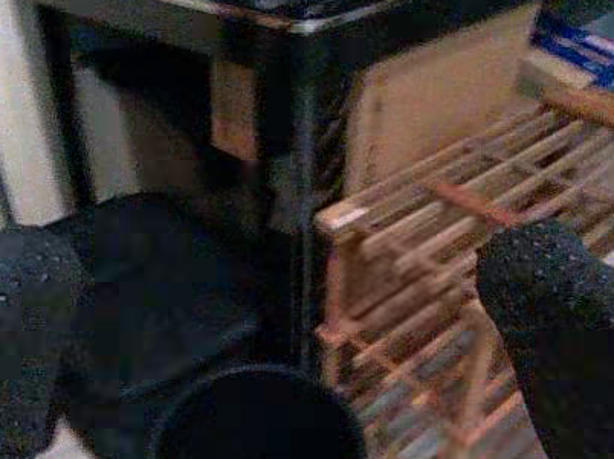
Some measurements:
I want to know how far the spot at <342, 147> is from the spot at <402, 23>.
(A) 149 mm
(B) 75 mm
A

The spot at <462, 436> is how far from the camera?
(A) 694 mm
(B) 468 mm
A

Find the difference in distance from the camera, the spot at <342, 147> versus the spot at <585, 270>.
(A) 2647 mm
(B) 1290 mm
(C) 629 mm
C

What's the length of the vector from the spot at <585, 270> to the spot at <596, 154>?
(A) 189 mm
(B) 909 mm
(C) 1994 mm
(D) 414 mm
B

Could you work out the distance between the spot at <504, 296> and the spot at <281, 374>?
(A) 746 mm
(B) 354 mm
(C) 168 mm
A

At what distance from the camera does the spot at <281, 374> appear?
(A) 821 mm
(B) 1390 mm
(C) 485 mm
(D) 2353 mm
A

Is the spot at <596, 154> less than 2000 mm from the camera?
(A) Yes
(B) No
A

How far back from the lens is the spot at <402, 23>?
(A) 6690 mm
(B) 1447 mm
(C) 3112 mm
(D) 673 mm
D

